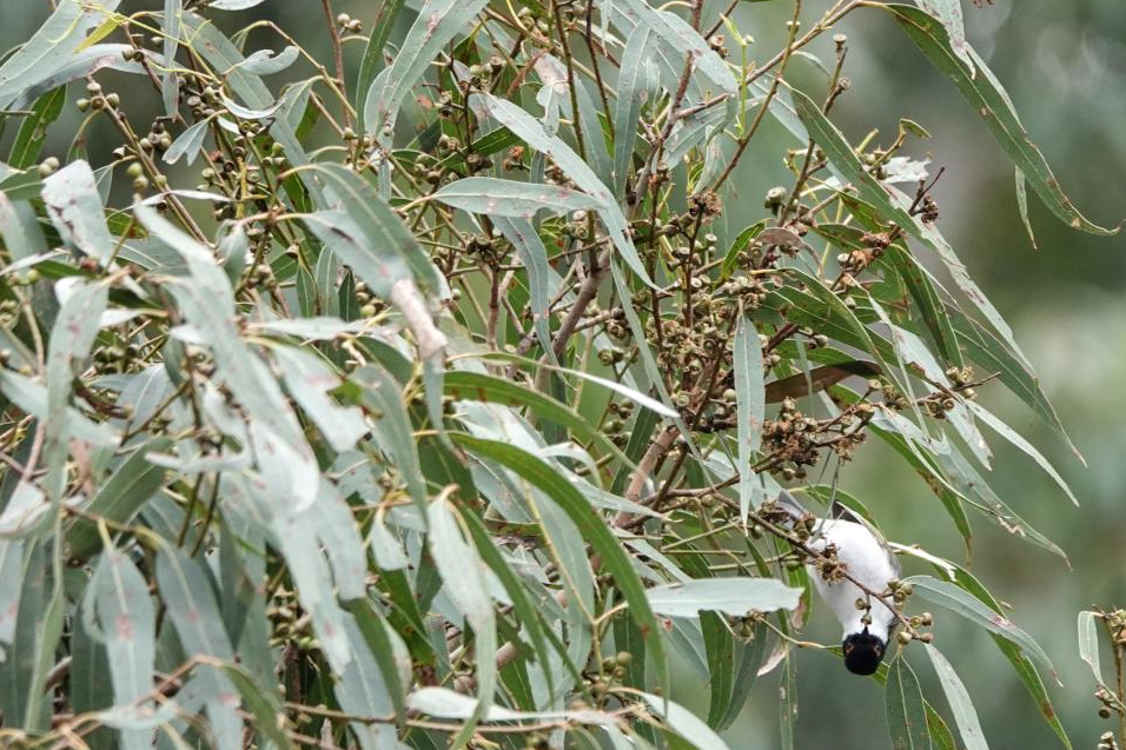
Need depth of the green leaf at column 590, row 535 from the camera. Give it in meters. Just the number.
1.23
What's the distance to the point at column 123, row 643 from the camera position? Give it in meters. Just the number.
1.14
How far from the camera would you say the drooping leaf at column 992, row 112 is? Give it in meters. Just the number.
1.47
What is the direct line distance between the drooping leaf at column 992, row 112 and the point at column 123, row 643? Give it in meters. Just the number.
0.60
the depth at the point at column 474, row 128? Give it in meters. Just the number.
1.51
